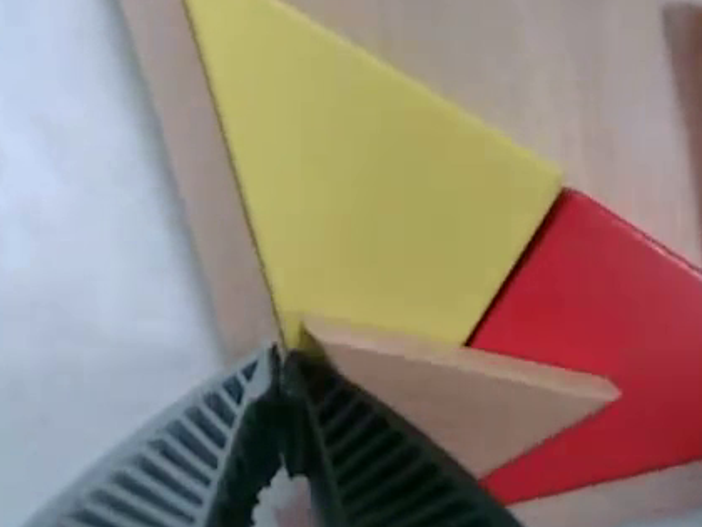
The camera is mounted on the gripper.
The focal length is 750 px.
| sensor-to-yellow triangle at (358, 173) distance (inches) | 4.5 |
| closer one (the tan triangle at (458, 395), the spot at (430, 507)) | spot at (430, 507) |
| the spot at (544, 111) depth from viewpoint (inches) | 4.8 |
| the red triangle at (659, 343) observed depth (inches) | 4.8 |
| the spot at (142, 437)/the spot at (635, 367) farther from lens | spot at (635, 367) |
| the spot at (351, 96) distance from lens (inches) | 4.4 |
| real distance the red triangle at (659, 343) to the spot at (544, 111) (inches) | 1.6 |
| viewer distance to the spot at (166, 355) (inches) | 5.0 |
